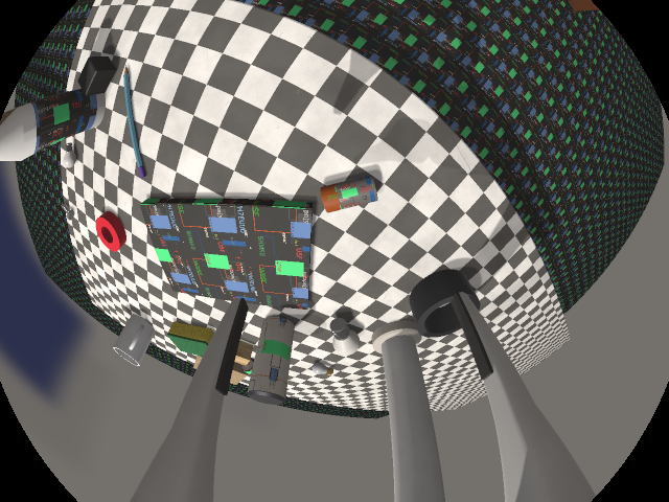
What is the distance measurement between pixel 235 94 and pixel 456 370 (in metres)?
0.759

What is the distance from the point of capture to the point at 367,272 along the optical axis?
28.4cm

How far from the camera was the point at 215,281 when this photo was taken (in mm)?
275

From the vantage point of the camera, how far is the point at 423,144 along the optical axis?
188 millimetres

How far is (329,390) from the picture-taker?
1.833 ft

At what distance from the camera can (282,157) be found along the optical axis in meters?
0.198

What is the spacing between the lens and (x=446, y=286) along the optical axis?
10.22 inches

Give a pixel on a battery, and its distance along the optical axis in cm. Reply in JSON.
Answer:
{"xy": [348, 194], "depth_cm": 19.5}

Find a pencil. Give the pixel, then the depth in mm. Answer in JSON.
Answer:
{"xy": [133, 123], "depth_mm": 151}

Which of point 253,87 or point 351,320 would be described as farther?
point 351,320

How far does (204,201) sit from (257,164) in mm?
74

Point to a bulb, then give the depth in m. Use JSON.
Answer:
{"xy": [344, 337], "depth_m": 0.317}

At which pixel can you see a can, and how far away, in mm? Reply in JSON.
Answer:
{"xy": [272, 361], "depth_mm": 269}

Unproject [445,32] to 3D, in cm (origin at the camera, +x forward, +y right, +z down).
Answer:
(63.5, 56.2, -110.1)

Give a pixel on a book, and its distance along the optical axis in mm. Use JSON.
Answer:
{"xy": [234, 248], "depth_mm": 241}

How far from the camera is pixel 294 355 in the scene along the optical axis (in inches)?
16.53

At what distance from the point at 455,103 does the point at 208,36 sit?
1212 mm

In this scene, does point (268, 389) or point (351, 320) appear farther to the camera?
point (351, 320)

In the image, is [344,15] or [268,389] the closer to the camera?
[268,389]

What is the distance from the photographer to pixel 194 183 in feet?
0.683

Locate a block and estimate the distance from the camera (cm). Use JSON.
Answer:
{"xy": [244, 352], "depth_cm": 37.9}

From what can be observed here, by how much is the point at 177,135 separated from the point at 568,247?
2.895 m

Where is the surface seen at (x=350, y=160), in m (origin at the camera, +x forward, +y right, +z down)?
(0.201, 0.015, -0.086)
